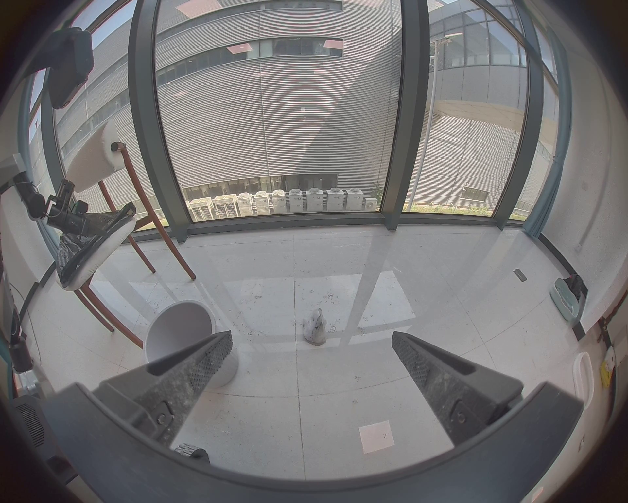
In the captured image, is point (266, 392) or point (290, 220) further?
point (290, 220)

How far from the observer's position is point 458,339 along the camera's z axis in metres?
0.52

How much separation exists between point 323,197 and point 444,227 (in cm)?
102.0

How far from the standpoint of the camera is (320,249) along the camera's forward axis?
0.96 m

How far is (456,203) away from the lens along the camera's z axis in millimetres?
1179

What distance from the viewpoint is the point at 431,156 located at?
922 mm

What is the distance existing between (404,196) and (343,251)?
1.747 feet

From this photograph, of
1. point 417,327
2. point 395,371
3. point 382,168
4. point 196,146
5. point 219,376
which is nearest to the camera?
point 219,376

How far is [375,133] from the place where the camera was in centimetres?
85.9

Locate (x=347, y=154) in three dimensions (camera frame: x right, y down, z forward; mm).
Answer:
(210, -598, 938)

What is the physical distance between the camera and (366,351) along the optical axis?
54.1cm

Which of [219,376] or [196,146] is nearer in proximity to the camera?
[219,376]

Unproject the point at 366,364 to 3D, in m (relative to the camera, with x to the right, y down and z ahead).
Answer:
(0.184, 0.388, 0.507)

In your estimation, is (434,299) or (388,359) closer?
(388,359)

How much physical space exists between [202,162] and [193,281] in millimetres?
714

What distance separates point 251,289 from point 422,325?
0.77m

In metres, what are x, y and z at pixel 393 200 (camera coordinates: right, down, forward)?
(0.525, -0.340, 1.020)

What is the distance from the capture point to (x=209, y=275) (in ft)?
2.63

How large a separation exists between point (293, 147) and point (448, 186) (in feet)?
4.00

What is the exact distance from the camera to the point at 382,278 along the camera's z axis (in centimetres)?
79.6

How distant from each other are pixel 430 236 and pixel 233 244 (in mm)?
1349

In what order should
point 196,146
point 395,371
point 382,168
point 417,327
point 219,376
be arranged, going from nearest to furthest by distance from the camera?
point 219,376 < point 395,371 < point 417,327 < point 196,146 < point 382,168

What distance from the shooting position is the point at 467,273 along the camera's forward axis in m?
0.79
